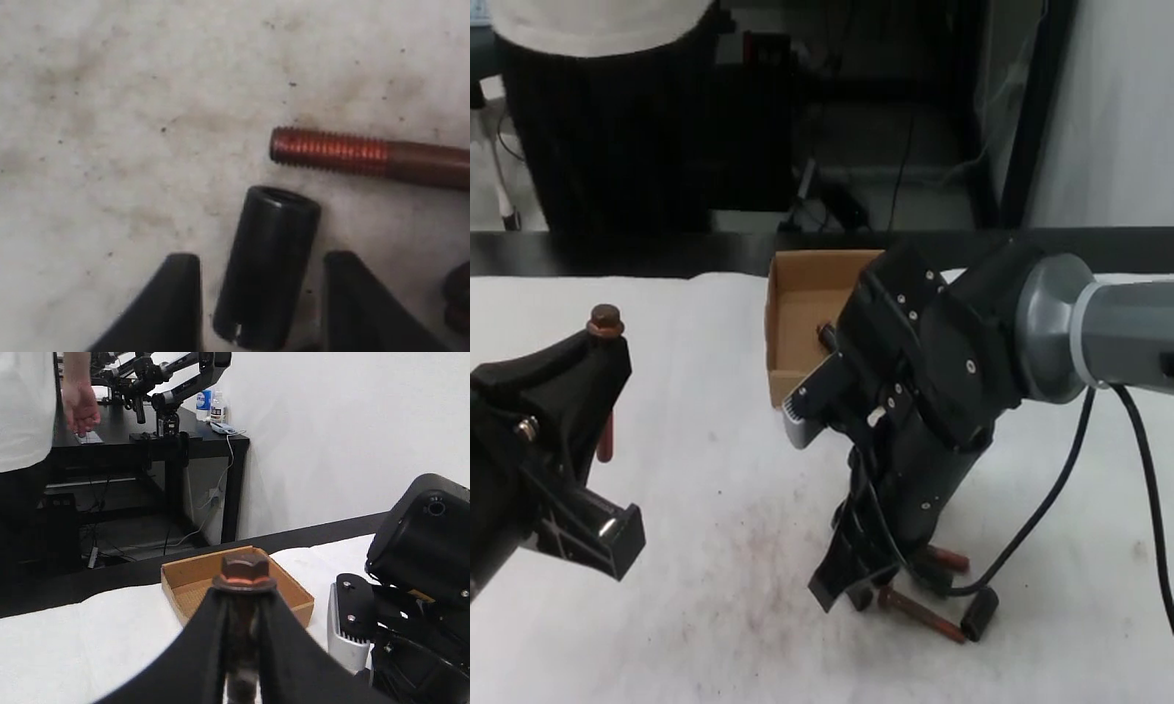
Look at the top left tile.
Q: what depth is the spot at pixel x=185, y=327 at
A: Approximately 3.9 inches.
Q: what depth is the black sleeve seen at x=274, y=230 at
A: Approximately 5.3 inches.
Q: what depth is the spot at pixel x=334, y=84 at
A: Approximately 5.6 inches.
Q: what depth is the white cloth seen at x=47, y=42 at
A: Approximately 5.9 inches.
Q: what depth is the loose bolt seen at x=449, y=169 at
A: Approximately 5.2 inches.
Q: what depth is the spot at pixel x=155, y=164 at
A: Approximately 5.9 inches.
